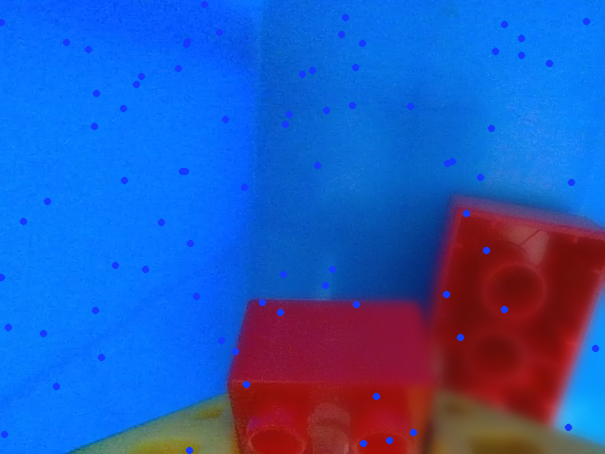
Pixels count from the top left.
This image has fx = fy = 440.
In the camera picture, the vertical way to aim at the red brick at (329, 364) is up.
